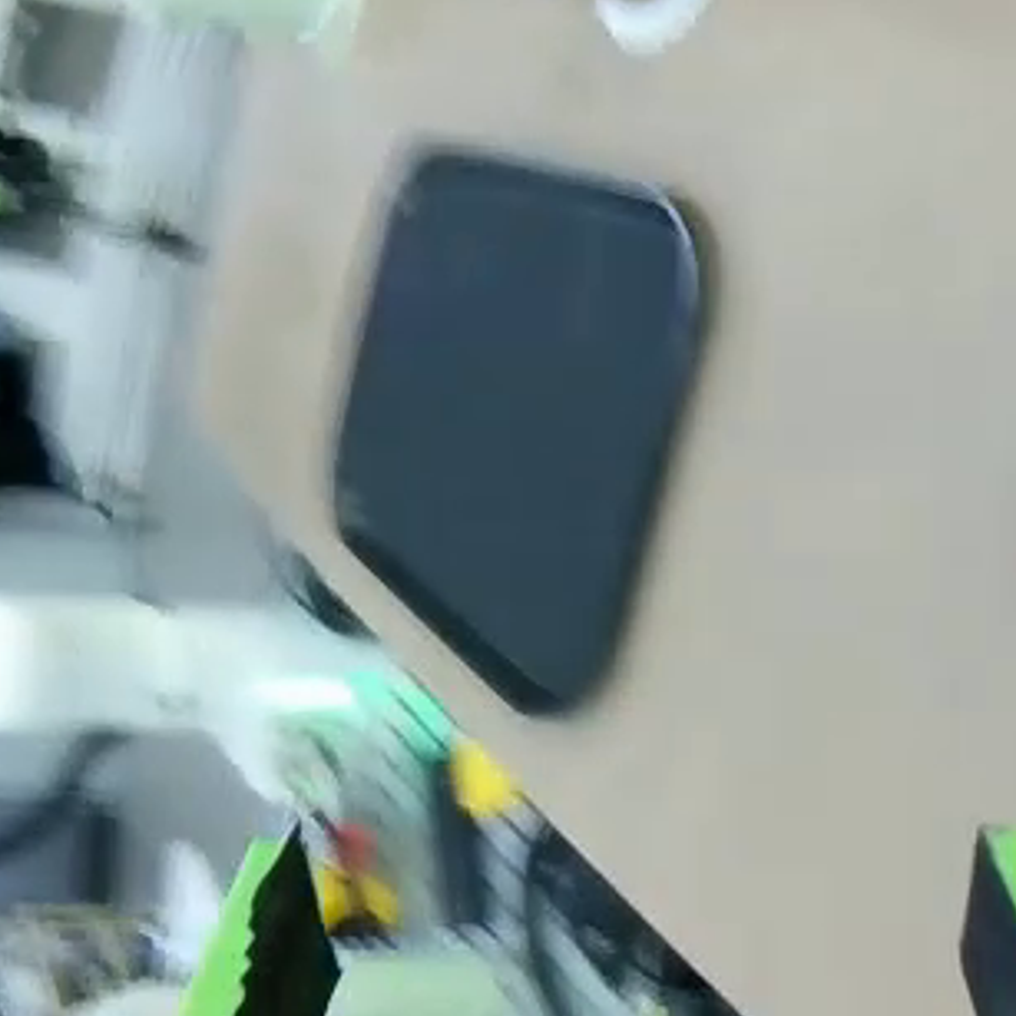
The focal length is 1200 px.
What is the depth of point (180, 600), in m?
3.727
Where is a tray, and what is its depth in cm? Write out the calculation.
Pixel: (514, 418)
Edge pixels: (457, 653), (571, 174)
Span in pixels = sqrt((571 - 457)^2 + (653 - 174)^2) = 492 px
Physical span: about 26.4 cm
Depth = focal length * physical span / span in pixels = 1200 * 26.4 / 492 = 64.4 cm
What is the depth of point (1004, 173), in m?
0.402
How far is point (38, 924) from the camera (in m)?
3.140
